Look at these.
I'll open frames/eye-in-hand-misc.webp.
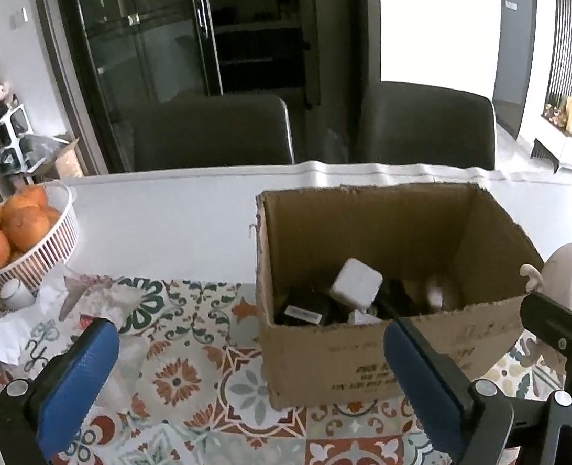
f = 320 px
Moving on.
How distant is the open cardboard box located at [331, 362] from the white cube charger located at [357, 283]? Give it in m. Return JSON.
{"estimate_m": 0.120}
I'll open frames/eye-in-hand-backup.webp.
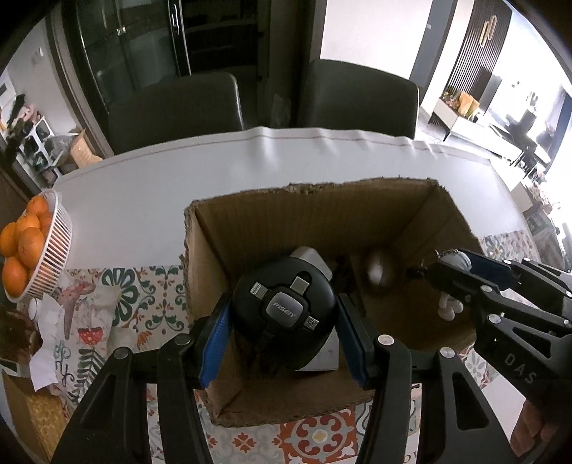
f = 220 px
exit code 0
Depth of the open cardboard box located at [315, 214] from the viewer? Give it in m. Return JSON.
{"estimate_m": 0.184}
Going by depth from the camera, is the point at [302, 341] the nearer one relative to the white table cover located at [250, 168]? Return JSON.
{"estimate": true}
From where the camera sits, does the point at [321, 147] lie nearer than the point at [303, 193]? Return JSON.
{"estimate": false}
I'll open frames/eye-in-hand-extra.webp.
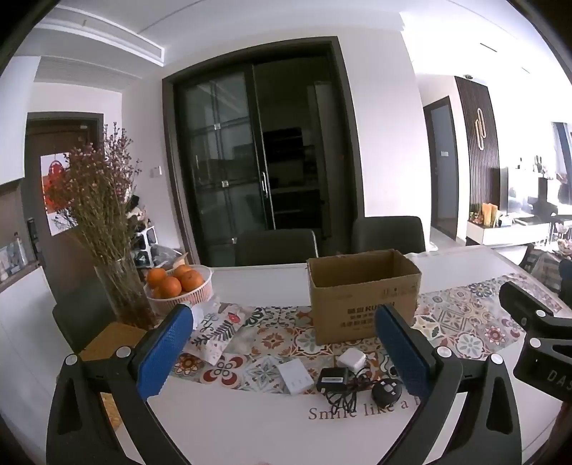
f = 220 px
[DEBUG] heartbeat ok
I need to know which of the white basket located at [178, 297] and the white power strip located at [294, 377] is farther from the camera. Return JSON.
{"estimate": "white basket"}
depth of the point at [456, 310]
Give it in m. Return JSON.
{"estimate_m": 0.435}
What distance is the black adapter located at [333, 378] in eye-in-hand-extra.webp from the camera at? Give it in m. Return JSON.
{"estimate_m": 0.324}
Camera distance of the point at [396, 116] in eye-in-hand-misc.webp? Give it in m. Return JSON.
{"estimate_m": 0.731}
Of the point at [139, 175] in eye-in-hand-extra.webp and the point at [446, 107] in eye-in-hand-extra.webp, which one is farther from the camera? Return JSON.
{"estimate": "point at [446, 107] in eye-in-hand-extra.webp"}
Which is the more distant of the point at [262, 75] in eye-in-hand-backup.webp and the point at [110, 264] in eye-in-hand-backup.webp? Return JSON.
{"estimate": "point at [262, 75] in eye-in-hand-backup.webp"}
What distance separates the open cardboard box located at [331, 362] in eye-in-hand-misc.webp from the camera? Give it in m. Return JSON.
{"estimate_m": 0.209}
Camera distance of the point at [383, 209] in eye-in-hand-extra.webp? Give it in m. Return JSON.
{"estimate_m": 1.568}
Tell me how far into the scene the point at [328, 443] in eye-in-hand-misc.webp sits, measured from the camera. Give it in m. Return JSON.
{"estimate_m": 0.254}
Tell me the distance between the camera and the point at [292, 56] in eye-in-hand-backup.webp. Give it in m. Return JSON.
{"estimate_m": 1.001}
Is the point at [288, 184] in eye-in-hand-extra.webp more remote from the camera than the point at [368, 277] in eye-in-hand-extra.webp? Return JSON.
{"estimate": true}
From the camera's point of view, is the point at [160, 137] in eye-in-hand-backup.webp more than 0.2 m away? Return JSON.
{"estimate": true}
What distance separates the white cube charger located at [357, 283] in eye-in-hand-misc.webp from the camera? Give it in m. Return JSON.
{"estimate_m": 0.317}
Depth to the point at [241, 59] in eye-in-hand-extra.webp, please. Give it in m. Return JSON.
{"estimate_m": 1.324}
